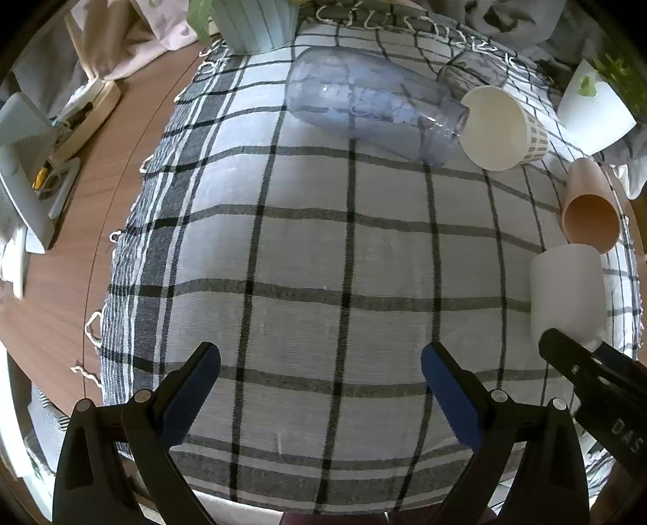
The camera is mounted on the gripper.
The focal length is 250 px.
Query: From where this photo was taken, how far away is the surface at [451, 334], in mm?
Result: 143
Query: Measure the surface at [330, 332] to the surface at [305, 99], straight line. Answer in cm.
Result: 15.7
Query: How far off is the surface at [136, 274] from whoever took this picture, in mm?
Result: 154
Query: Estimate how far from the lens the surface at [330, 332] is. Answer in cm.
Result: 14.5
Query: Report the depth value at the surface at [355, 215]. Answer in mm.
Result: 163
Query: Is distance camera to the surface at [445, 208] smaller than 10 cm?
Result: No
